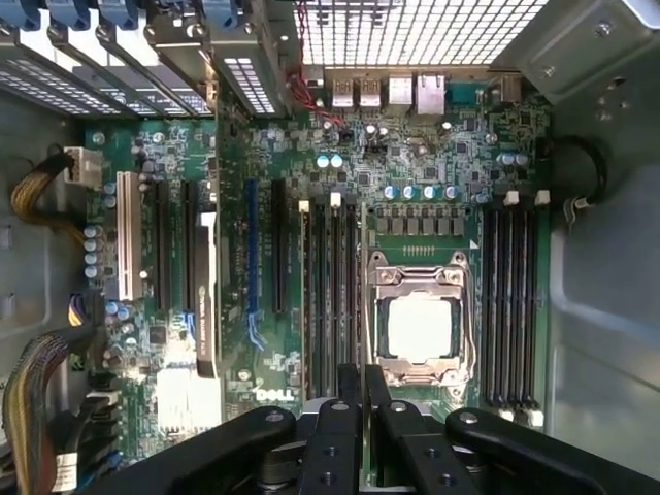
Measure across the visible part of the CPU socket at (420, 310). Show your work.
True size ≈ 8.1 cm
Edge pixels: (419, 266), (424, 384)
Apparent size = sqrt((424 - 419)^2 + (384 - 266)^2) = 118 px
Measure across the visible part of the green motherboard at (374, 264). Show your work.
True size ≈ 30.8 cm
Edge pixels: (102, 287), (547, 251)
Apparent size = sqrt((547 - 102)^2 + (287 - 251)^2) = 446 px
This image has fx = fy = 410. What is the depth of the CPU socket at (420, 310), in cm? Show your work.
Distance from the camera = focal length * true size / apparent size = 410 * 8.1 / 118 = 28.1 cm
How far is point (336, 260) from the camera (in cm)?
27.7
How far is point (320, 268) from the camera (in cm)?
27.7
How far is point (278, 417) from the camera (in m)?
0.10
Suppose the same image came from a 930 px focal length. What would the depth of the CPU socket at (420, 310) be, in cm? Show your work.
Distance from the camera = focal length * true size / apparent size = 930 * 8.1 / 118 = 63.8 cm
